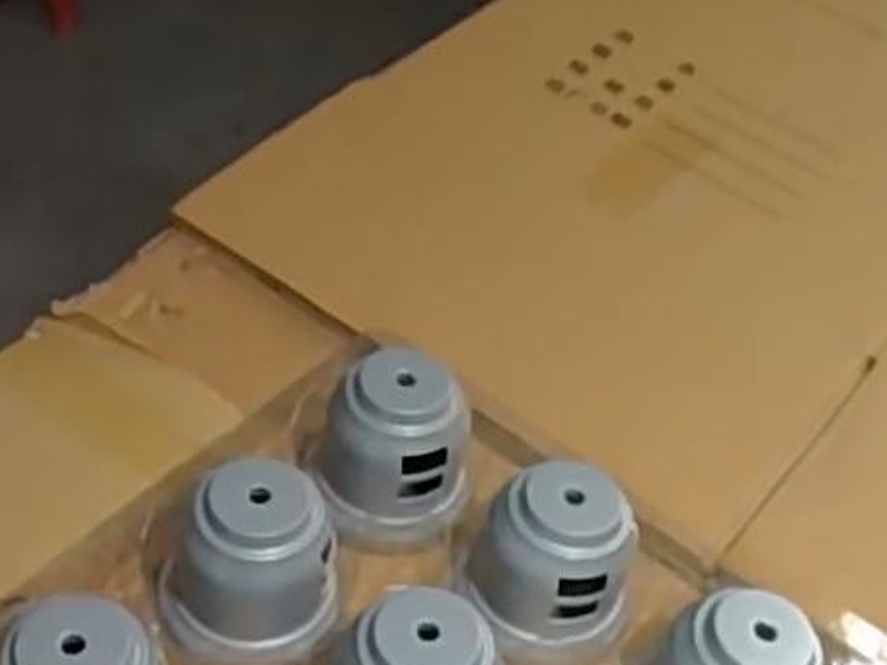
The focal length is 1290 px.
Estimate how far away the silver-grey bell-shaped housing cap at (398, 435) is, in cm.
68.1
